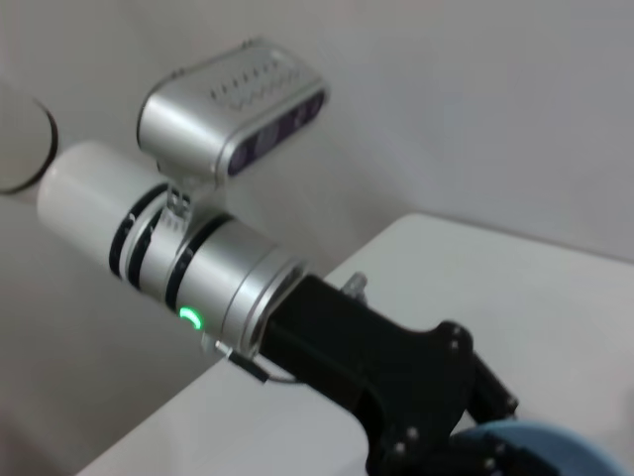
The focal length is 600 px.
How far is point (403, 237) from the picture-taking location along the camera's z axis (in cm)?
81.7

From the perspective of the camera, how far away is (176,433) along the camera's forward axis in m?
0.69

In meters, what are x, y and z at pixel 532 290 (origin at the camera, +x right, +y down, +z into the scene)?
(0.203, 0.049, 0.587)

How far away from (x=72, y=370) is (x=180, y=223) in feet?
3.92

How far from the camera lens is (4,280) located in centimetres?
124.8

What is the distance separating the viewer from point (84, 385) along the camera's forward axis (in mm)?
1405

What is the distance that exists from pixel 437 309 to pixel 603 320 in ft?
0.57

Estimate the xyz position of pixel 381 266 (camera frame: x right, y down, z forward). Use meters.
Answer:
(0.076, 0.035, 0.780)

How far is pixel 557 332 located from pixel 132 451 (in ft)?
1.62

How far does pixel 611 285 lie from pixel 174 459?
0.47 meters

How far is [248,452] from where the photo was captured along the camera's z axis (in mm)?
597

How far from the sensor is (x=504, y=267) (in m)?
0.64

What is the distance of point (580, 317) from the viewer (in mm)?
524

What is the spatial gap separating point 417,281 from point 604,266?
209 mm

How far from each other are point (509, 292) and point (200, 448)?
36.3 cm

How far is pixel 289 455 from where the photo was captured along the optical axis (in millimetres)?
561

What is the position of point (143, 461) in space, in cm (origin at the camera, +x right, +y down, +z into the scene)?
(-20.3, 24.9, 68.0)

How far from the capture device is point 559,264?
0.60 meters
